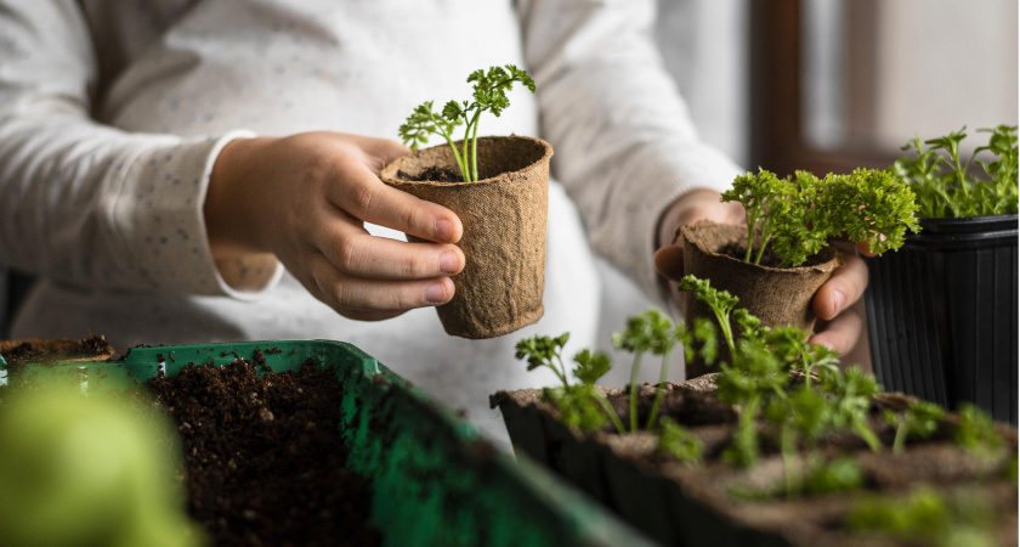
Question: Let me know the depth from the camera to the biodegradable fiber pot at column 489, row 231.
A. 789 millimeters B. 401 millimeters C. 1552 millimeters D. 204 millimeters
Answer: B

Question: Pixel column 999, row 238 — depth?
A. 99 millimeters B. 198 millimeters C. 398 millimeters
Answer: C

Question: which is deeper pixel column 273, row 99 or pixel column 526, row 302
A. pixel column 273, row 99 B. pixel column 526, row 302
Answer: A

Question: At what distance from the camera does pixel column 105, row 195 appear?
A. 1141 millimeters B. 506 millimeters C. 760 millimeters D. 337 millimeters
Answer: B

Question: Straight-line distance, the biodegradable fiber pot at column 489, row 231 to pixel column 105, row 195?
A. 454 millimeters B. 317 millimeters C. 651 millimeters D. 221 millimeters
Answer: D

